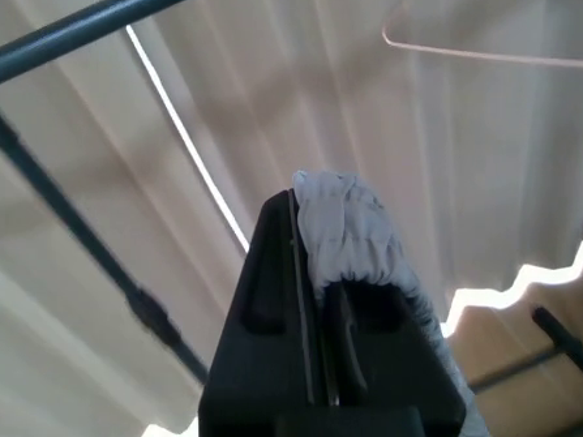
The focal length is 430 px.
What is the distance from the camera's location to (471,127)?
73.4 cm

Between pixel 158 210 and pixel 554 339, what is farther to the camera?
pixel 554 339

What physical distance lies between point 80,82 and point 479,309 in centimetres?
105.4

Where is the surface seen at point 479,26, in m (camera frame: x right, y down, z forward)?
(0.271, -0.278, 0.625)

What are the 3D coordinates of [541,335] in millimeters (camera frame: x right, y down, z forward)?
(616, 290, 1063)

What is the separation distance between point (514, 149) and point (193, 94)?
1.917 feet

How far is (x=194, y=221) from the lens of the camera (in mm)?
683

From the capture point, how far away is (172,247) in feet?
2.356

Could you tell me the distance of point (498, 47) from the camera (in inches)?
25.80

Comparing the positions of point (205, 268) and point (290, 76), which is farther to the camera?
point (205, 268)

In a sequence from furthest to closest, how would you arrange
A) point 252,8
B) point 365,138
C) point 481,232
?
point 481,232
point 365,138
point 252,8

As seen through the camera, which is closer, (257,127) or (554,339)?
(257,127)

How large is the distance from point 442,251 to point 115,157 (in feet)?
2.196

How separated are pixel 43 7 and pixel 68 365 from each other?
2.188 feet

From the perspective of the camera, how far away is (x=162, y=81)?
1.754 feet

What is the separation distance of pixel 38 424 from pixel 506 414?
1.053 meters

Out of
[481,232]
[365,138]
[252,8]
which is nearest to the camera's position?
[252,8]

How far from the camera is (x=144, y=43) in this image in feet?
1.645

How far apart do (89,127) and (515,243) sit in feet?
2.908

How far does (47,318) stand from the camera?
2.361 ft

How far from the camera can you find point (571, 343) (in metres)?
0.994

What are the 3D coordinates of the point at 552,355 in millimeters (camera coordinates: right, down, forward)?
(618, 326, 1022)

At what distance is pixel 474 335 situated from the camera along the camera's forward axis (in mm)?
1108
